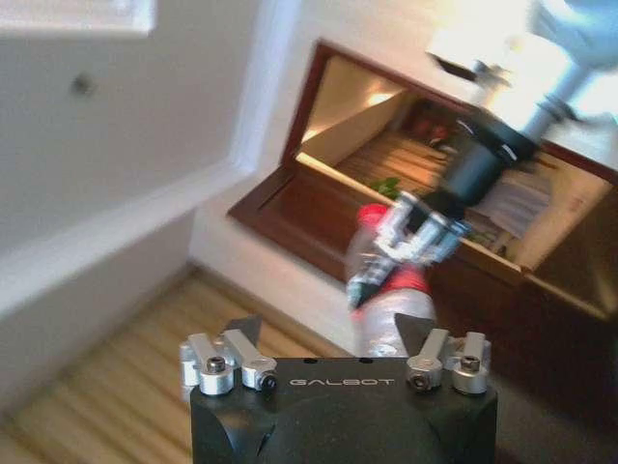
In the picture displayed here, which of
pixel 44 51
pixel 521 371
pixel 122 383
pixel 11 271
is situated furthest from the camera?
pixel 122 383

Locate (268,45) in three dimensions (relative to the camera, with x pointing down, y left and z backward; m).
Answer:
(-0.990, 0.217, -1.975)

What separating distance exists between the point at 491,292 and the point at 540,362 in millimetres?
393

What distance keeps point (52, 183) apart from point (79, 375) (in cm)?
116.1

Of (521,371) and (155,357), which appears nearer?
(521,371)

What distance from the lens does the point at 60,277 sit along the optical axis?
59.01 inches

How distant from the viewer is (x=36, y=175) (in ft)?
4.47

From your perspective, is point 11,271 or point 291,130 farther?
point 291,130

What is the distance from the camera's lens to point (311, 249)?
6.757 ft

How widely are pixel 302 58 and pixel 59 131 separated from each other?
1.18 metres

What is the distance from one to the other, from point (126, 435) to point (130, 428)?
3.5cm

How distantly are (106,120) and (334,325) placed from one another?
5.254ft

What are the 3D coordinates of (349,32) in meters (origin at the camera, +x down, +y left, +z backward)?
(-0.952, -0.180, -1.771)

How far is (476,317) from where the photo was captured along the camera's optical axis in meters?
1.89

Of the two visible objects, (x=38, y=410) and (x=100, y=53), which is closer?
(x=100, y=53)

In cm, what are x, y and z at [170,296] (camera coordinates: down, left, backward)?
(41.6, 96.8, -262.2)

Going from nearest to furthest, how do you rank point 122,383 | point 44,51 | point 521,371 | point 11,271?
point 44,51 < point 11,271 < point 521,371 < point 122,383

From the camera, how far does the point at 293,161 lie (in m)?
2.29

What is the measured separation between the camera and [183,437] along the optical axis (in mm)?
1940

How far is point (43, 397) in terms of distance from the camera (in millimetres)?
1903

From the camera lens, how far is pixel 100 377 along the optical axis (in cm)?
206.5

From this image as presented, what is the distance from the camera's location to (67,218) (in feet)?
5.24

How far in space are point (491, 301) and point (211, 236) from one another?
66.29 inches
